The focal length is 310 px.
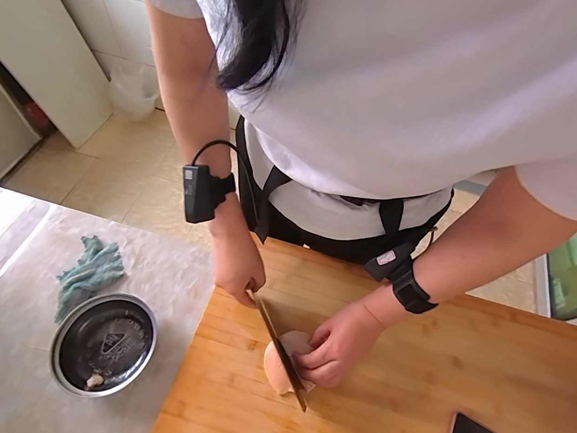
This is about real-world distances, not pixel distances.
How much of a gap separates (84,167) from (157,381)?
156.1 centimetres

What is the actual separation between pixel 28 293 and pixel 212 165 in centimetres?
43.4

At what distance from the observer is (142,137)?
69.95 inches

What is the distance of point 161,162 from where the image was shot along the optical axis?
1.725 meters

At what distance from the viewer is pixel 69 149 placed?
5.849ft

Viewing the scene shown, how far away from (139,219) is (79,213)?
92.7cm

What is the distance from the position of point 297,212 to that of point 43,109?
6.767ft

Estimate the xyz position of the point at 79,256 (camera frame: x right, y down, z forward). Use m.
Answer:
(-0.394, 0.075, 0.593)

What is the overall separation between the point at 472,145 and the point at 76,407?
0.601 meters

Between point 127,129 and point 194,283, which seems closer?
point 194,283

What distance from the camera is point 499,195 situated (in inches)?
13.04

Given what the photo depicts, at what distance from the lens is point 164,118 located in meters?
1.843

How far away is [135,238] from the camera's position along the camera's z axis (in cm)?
62.0

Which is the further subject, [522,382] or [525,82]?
[522,382]

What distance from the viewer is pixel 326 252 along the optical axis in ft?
1.973

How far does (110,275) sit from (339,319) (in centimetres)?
41.0

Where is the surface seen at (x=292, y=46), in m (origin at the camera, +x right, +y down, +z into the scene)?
(0.003, -0.109, 0.201)

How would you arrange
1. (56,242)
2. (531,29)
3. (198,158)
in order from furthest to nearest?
(56,242) → (198,158) → (531,29)

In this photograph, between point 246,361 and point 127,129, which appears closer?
point 246,361

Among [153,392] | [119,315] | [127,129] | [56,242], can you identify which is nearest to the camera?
[153,392]

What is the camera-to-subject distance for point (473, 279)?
0.352 meters

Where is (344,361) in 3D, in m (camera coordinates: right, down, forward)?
(0.076, 0.197, 0.426)

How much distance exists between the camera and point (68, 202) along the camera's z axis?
1523mm
